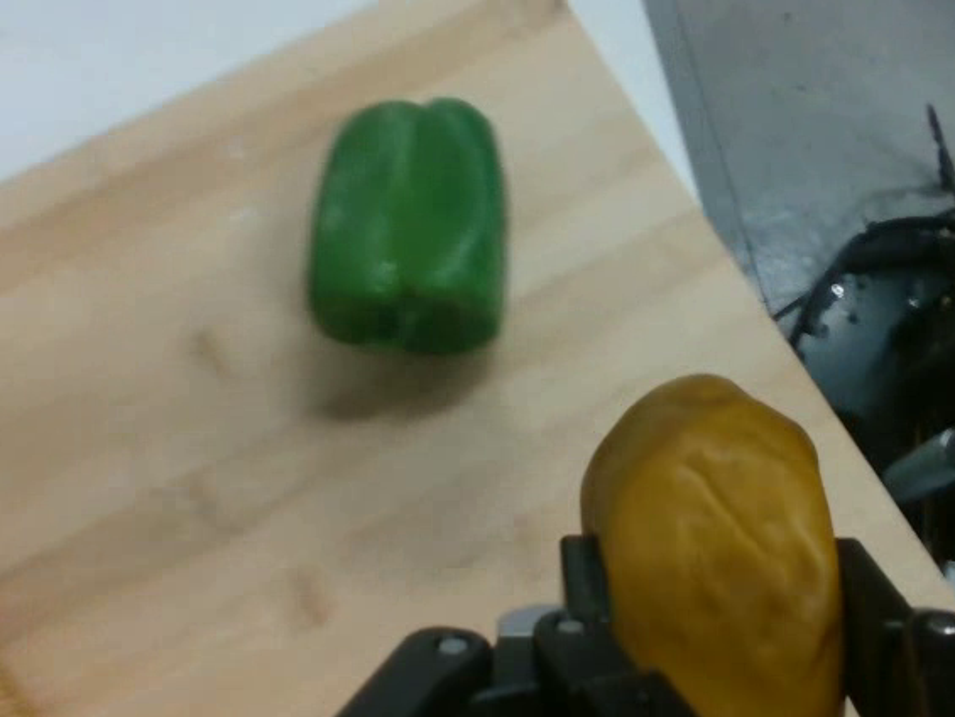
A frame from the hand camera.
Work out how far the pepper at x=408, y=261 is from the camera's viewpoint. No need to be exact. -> Approx. 33 cm
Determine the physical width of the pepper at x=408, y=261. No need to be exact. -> Approx. 6 cm
